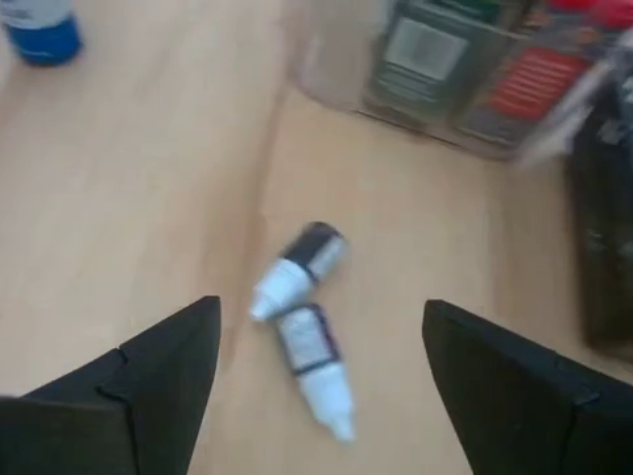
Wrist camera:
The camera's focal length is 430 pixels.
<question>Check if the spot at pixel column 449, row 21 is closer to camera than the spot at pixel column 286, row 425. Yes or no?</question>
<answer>No.</answer>
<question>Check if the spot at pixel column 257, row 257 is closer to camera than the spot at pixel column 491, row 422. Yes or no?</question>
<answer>No.</answer>
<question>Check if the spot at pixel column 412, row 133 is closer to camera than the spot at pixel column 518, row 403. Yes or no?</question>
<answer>No.</answer>
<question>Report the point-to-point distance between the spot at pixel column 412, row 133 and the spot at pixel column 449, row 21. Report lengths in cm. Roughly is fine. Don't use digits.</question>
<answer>Seven centimetres.</answer>
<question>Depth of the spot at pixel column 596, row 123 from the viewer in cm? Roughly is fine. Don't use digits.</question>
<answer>Twenty-two centimetres.</answer>
